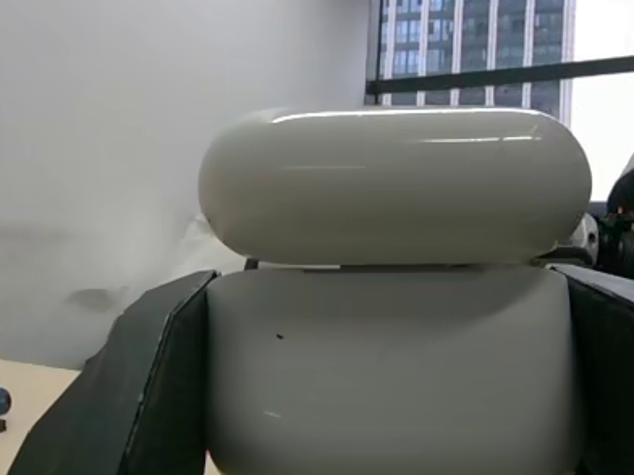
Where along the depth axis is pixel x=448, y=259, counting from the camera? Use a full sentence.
Pixel x=448, y=259 appears at a camera distance of 0.085m.
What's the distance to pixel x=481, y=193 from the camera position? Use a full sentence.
The camera is separated from pixel x=481, y=193 by 0.079m.
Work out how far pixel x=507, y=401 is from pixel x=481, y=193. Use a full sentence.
Pixel x=481, y=193 lies at a distance from pixel x=507, y=401 of about 0.027m.
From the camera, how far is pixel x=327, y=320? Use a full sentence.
Pixel x=327, y=320 sits 0.086m from the camera.
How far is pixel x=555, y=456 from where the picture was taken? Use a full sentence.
The estimated depth of pixel x=555, y=456 from the camera is 0.080m.
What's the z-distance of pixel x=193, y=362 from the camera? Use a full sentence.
Measured from the camera, pixel x=193, y=362 is 0.083m away.
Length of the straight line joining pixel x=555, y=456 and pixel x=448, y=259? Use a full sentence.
Going straight from pixel x=555, y=456 to pixel x=448, y=259 covers 0.028m.
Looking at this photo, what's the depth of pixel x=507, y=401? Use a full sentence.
Judging by eye, pixel x=507, y=401 is 0.081m from the camera.
